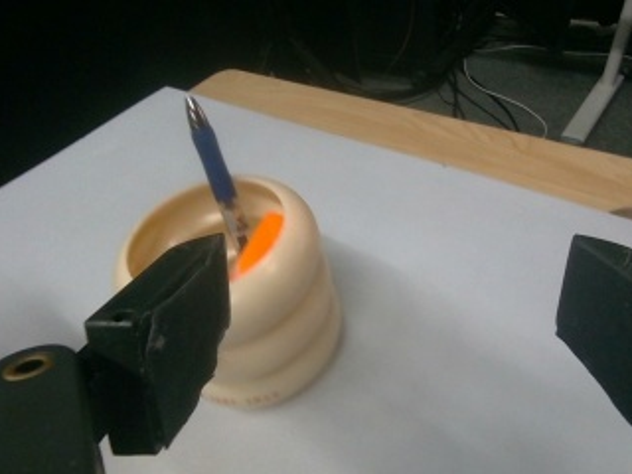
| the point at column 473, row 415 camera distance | 8.7 in. |
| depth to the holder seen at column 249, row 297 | 7.3 in. |
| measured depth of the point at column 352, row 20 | 55.7 in. |
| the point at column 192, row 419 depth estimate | 10.0 in. |
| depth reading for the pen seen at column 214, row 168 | 8.9 in. |
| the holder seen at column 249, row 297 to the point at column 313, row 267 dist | 1.4 in. |
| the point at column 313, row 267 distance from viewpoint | 8.1 in. |
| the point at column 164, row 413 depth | 2.8 in. |
